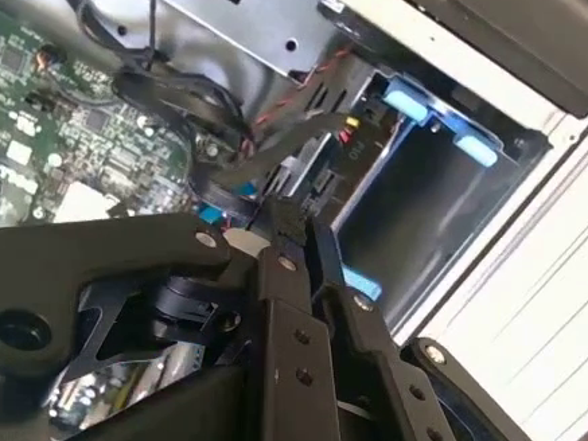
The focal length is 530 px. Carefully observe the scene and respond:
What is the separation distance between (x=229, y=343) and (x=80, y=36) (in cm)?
28.3

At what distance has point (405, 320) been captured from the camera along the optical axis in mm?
225

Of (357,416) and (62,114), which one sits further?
(62,114)

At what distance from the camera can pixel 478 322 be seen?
42.0 centimetres

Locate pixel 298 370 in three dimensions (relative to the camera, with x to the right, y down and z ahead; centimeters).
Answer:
(0.1, 2.4, 8.3)

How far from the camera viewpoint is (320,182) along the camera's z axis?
0.705 feet

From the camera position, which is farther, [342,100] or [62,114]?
[62,114]

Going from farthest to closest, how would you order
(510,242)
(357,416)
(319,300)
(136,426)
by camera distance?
(510,242) → (319,300) → (357,416) → (136,426)

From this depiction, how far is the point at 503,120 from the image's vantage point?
0.202m

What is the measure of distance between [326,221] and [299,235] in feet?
0.254

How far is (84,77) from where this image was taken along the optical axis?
1.061 feet

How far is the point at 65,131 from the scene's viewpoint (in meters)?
0.335

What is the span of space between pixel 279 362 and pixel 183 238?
0.125 ft

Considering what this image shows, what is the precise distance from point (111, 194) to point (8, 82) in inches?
3.53

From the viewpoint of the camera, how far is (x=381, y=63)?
19.9cm

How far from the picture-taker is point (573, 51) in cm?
18.0

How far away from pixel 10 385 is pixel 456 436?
0.270ft

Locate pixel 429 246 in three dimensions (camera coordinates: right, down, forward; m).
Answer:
(0.062, 0.012, 0.246)

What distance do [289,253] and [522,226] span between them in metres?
0.310

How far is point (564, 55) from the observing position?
18.1 centimetres

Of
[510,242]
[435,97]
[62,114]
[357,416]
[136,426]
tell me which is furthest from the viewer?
[510,242]

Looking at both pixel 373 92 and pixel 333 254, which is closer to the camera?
pixel 333 254

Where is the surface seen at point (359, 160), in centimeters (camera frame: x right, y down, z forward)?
(2.6, -2.3, 21.1)
